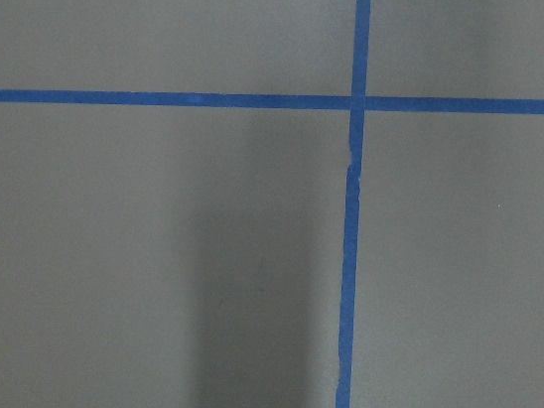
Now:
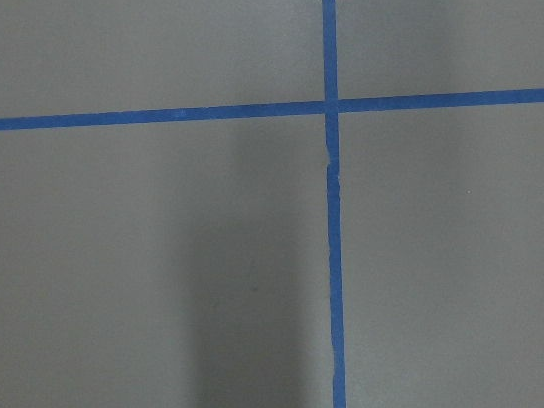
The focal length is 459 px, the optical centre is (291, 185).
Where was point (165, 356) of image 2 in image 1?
[164, 351]
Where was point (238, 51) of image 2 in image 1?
[263, 35]
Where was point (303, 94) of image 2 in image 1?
[329, 87]
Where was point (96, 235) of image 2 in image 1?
[101, 220]
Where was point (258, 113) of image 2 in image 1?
[279, 104]
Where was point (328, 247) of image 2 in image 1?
[342, 252]
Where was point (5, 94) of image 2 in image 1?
[13, 64]
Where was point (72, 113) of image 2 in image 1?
[82, 89]
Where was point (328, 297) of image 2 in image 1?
[338, 304]
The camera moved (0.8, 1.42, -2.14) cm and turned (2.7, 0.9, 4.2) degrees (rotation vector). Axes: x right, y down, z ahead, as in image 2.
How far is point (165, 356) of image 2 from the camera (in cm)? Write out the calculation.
Same point in image 1: (164, 351)
Lens distortion: small
With the camera's turn undone = (164, 351) rotated by (-2.7, -0.9, -4.2) degrees = (167, 386)
Shift in y = 386 - 356 = 30 px
Pixels from centre = 386 - 185 = 201 px
Depth = (focal length · move down - pixels from centre · move ahead) / shift = (459 · 1.42 - 201 · (-2.14)) / 30 = (651.78 - (-430.14)) / 30 = 1081.92 / 30 = 36.1 cm
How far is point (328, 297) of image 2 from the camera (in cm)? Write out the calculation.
Same point in image 1: (338, 304)
Lens distortion: small
With the camera's turn undone = (338, 304) rotated by (-2.7, -0.9, -4.2) degrees = (341, 324)
Shift in y = 324 - 297 = 27 px
Pixels from centre = 324 - 185 = 139 px
Depth = (focal length · move down - pixels from centre · move ahead) / shift = (459 · 1.42 - 139 · (-2.14)) / 27 = (651.78 - (-297.46)) / 27 = 949.24 / 27 = 35.2 cm
